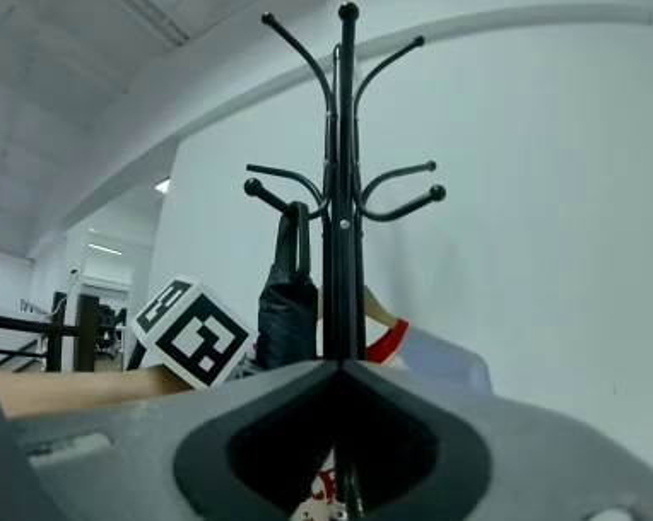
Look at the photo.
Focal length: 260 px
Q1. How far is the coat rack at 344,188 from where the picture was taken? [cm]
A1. About 34.6 cm.

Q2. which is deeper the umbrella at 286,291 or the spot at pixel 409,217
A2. The spot at pixel 409,217.

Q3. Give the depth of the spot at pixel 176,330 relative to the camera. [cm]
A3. About 18.9 cm.

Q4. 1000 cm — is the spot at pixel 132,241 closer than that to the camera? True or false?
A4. True.

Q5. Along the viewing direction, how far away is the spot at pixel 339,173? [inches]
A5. About 13.6 in.

